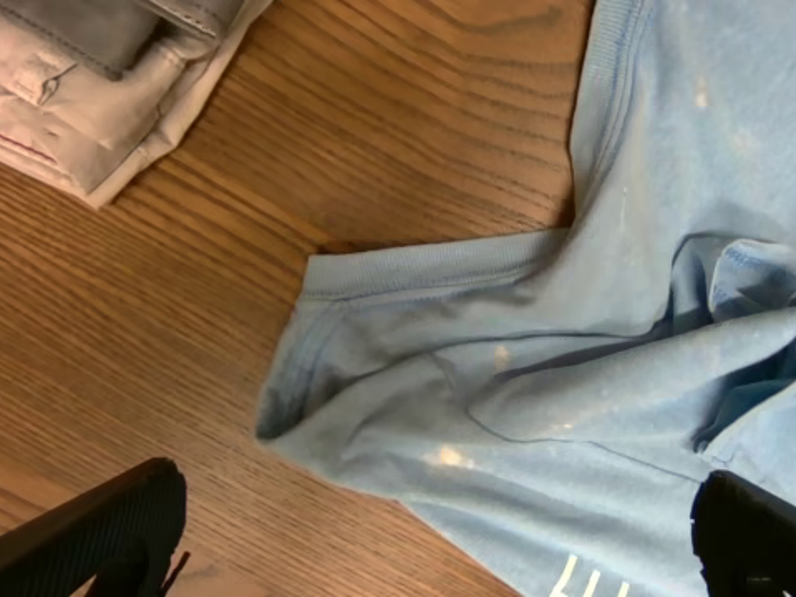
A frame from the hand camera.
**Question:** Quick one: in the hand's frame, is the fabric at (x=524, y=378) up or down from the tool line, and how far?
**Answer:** down by 5.4 centimetres

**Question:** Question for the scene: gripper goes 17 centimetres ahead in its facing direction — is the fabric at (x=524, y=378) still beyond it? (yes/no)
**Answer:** no

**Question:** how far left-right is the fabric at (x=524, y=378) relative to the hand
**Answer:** right by 3.4 centimetres

